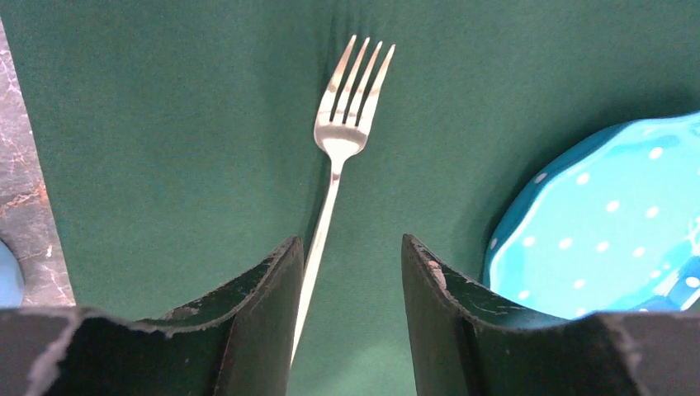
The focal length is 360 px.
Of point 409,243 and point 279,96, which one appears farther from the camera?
point 279,96

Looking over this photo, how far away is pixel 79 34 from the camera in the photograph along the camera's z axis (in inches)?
5.28

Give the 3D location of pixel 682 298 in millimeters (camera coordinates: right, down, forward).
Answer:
(251, 76, 272)

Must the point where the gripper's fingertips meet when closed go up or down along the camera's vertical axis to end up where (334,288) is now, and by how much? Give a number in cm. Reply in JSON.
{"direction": "down", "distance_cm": 3.6}

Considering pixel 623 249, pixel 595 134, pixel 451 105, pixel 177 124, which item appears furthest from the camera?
pixel 623 249

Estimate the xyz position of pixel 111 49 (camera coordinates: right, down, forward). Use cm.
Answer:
(-9.6, -5.9, 13.9)

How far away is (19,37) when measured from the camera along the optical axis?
0.131 meters

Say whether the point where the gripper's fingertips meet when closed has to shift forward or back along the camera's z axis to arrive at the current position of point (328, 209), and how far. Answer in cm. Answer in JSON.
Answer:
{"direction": "forward", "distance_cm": 4.2}

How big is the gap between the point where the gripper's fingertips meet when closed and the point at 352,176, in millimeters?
48

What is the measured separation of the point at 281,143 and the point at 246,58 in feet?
0.131

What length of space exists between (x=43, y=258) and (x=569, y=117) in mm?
287

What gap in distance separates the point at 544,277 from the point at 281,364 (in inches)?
8.17

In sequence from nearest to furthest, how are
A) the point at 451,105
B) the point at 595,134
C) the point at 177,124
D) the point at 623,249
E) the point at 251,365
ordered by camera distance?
1. the point at 251,365
2. the point at 177,124
3. the point at 451,105
4. the point at 595,134
5. the point at 623,249

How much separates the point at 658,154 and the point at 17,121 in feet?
1.088

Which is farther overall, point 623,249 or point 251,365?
point 623,249

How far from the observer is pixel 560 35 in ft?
0.574

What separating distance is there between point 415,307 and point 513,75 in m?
0.134

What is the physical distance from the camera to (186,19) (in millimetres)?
140

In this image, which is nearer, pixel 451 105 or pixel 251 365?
pixel 251 365

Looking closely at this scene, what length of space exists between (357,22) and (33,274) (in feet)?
0.665

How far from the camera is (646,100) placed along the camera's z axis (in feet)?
0.667

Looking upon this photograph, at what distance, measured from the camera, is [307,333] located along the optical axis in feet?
0.760

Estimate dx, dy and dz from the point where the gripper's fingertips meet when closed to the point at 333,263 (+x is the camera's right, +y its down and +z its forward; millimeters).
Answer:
(-11, 19, 61)

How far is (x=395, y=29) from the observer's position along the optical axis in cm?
15.8

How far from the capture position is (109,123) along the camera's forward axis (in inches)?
5.88

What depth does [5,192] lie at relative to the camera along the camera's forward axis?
6.29 inches

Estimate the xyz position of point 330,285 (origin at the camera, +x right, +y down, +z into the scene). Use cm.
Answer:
(-1.5, 5.2, 21.7)
